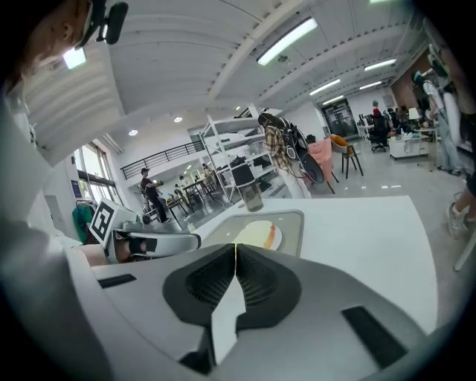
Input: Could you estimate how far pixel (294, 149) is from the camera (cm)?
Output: 117.5 centimetres
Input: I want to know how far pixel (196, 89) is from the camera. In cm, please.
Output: 196.8 centimetres
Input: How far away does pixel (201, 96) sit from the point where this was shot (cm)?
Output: 224.4 centimetres
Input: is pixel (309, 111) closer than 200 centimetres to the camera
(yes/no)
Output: no
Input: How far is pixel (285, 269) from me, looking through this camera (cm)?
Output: 6.1 centimetres
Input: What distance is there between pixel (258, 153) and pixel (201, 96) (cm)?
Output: 202.4 centimetres
